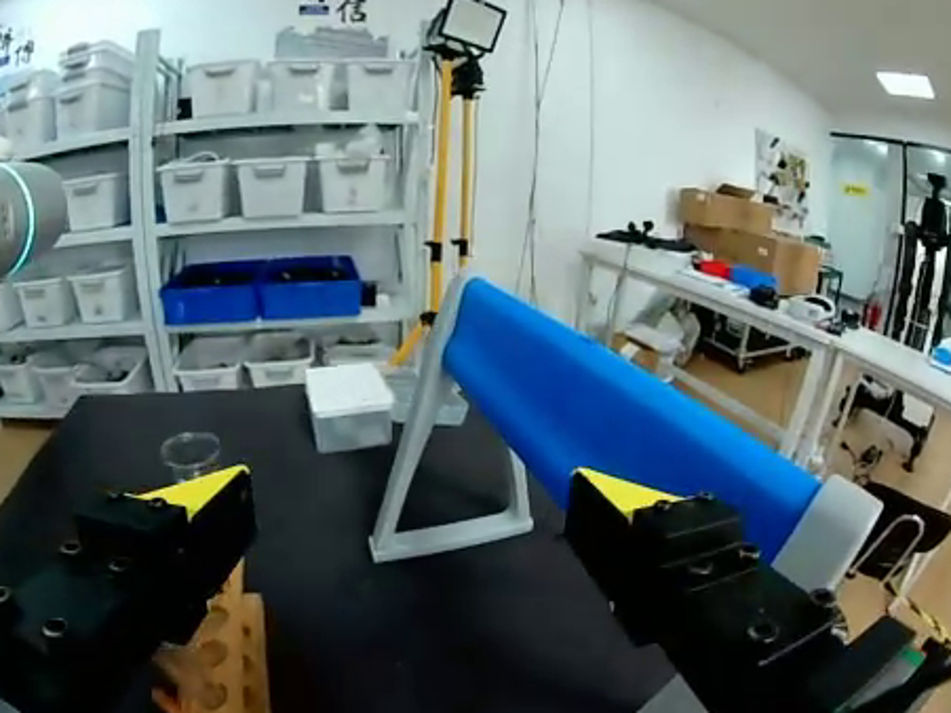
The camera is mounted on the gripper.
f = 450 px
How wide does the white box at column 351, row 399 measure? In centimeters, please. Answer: Approx. 11 cm
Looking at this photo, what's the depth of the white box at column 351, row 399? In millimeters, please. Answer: Approx. 560 mm
